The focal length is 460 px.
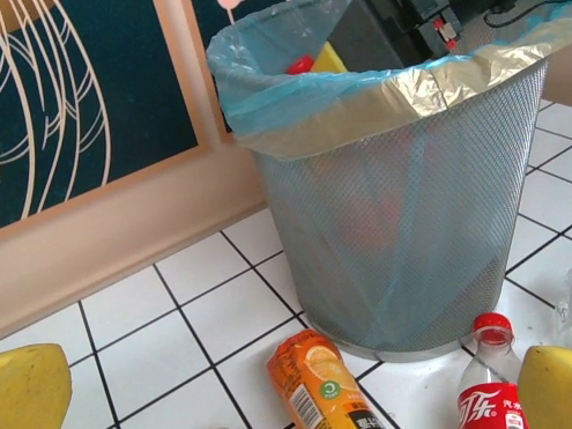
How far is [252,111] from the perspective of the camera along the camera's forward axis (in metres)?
0.285

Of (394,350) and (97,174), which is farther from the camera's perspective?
(97,174)

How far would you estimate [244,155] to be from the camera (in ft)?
2.156

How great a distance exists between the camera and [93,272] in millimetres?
611

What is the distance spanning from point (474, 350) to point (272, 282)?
0.747 feet

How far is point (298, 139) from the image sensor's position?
0.896 ft

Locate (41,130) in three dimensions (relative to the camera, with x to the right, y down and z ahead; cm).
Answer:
(-27.4, -9.4, 50.6)

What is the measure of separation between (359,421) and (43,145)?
0.439 metres

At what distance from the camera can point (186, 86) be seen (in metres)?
0.570

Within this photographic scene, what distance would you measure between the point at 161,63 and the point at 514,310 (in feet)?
1.554

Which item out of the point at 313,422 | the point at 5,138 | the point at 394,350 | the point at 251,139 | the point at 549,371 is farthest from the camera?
the point at 5,138

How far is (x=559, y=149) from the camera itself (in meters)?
0.650

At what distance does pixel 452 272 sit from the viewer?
34.2 cm

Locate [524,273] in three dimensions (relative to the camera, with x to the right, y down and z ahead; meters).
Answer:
(0.252, 0.062, 0.482)

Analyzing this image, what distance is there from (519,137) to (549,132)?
48.7cm

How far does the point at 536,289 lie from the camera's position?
461mm

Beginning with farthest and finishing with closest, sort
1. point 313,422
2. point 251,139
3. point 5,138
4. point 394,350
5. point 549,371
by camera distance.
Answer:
point 5,138
point 394,350
point 313,422
point 251,139
point 549,371

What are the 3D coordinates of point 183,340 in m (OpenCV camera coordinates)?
(-0.110, 0.135, 0.493)

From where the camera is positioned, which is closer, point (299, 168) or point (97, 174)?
point (299, 168)

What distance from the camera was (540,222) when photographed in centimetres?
53.9

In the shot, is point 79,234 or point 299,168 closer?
point 299,168

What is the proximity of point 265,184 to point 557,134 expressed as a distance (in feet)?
1.764

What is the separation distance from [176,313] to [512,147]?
0.393 metres
